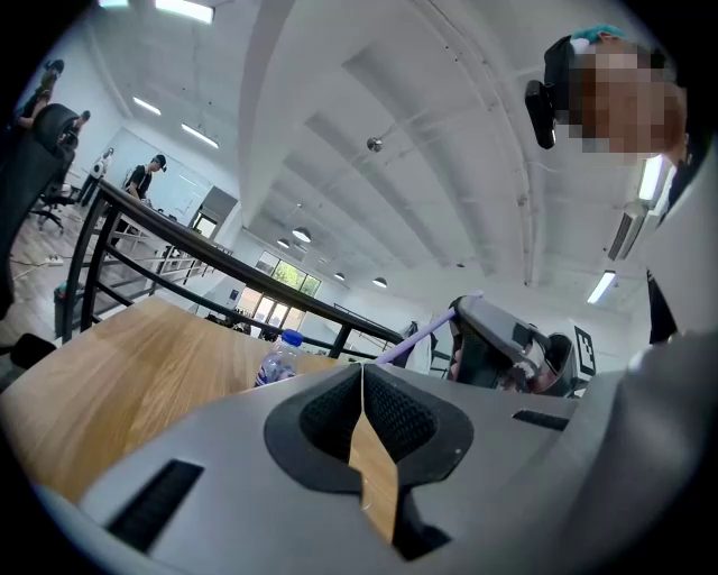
Operator: How much more depth does the surface at (451, 291) have than the bottle located at (277, 361)?
Robot: Around 5.25m
Operator: what is distance of the surface at (512, 301) to the camera
Robot: Around 3.94m
Operator: In terms of distance to the camera, which is greater: the surface at (244, 186) or the surface at (206, 343)?
Robot: The surface at (244, 186)
Operator: More than 2m between the camera and the surface at (499, 237)?
Robot: Yep
Operator: Which object lies further away from the lens, the surface at (456, 226) or the surface at (486, 215)?
Robot: The surface at (456, 226)
